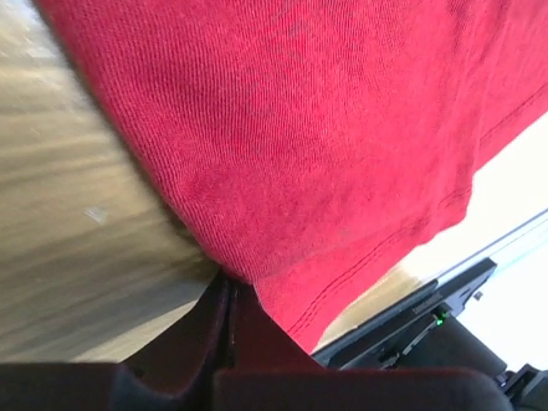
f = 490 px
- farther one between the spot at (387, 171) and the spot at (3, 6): the spot at (387, 171)
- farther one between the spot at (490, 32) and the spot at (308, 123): the spot at (490, 32)
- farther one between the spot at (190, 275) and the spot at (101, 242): the spot at (190, 275)
